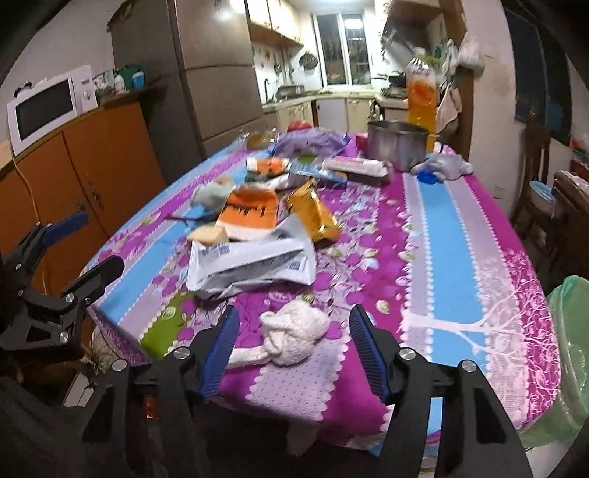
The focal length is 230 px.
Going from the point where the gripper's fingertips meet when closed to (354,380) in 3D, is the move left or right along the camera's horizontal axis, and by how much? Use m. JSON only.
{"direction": "right", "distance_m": 0.046}

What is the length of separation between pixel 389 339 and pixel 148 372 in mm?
100

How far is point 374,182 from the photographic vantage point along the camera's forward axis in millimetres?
385

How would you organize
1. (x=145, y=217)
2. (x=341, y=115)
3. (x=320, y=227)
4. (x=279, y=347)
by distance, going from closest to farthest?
(x=279, y=347) < (x=320, y=227) < (x=145, y=217) < (x=341, y=115)

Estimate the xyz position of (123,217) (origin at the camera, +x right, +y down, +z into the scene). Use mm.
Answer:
(-734, -144, 759)

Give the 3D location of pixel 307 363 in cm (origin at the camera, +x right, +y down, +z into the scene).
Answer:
(1.1, 9.2, 16.8)

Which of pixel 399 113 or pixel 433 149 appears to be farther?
pixel 399 113

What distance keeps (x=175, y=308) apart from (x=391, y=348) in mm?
230

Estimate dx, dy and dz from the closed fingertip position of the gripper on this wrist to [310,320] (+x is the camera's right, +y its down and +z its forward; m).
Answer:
(0.011, 0.014, 0.029)

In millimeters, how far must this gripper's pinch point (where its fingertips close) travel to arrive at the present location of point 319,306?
85

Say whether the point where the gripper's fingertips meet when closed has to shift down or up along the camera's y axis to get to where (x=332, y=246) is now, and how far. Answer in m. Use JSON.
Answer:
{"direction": "up", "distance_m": 0.041}

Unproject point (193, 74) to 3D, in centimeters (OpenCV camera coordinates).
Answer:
(-42.5, -75.0, 66.5)

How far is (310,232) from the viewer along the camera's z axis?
10.41 inches

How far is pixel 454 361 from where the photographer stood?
0.139 meters

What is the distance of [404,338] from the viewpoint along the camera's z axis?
16.9 centimetres

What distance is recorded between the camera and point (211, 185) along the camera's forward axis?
1.037 ft

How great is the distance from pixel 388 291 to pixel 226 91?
3.735 ft

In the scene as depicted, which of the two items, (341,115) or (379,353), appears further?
(341,115)

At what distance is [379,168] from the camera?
346 millimetres

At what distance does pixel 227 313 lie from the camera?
109 millimetres

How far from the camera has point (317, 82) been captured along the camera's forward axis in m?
2.725

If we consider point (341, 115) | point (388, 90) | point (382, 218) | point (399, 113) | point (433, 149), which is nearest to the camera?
point (382, 218)

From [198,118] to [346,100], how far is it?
2.439m

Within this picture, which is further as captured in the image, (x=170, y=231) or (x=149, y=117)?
(x=149, y=117)

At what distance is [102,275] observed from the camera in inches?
4.36
